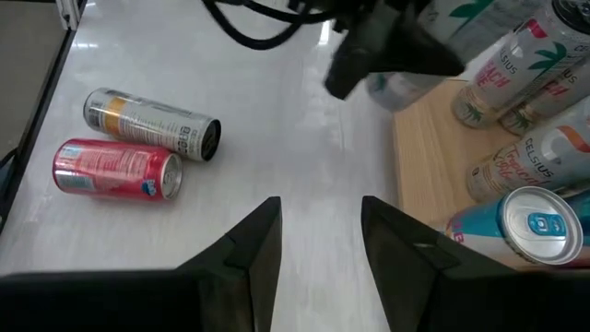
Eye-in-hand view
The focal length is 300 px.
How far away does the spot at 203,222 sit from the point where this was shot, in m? 0.372
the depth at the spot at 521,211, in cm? 20.8
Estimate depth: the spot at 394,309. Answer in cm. 8.3
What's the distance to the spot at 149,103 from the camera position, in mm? 356
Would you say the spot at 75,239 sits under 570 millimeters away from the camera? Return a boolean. True
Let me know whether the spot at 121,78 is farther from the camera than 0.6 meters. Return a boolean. False
